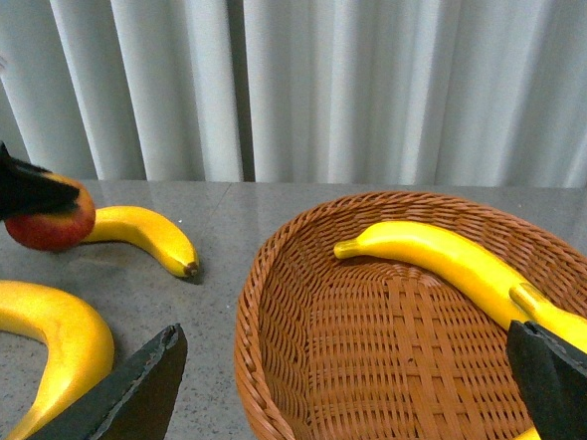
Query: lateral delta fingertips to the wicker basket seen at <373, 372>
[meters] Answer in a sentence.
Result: The off-center distance of the wicker basket seen at <373, 372> from the gripper centerline is 0.042 meters to the right.
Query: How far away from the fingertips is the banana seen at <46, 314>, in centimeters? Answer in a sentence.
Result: Distance from the claw tips to the banana seen at <46, 314> is estimated at 28.1 centimeters.
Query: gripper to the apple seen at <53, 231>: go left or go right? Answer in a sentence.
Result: In the photo, the apple seen at <53, 231> is found to the left of the gripper.
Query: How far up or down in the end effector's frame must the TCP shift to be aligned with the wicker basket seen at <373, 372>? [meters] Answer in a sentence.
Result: The TCP, moving up or down in gripper coordinates to center on the wicker basket seen at <373, 372>, needs to go 0.148 meters down.
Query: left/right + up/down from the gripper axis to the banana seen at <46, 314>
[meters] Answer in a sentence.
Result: The sideways and vertical offset from the gripper's axis to the banana seen at <46, 314> is 0.201 meters to the left and 0.124 meters down.
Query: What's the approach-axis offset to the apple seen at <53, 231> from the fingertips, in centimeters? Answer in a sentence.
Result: To be level with the apple seen at <53, 231>, the gripper must still advance 23.4 centimeters.
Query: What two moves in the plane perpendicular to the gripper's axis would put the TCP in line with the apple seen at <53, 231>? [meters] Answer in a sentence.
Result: The in-plane displacement from the gripper axis to the apple seen at <53, 231> amounts to 0.232 meters to the left and 0.097 meters down.
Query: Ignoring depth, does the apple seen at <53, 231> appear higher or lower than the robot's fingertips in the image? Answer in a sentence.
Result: In the image, the apple seen at <53, 231> appears higher than the robot's fingertips.
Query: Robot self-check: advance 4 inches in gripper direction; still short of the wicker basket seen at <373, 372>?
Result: yep
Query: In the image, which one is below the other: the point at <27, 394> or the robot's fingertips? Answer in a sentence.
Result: The point at <27, 394> appears below the robot's fingertips in the image.
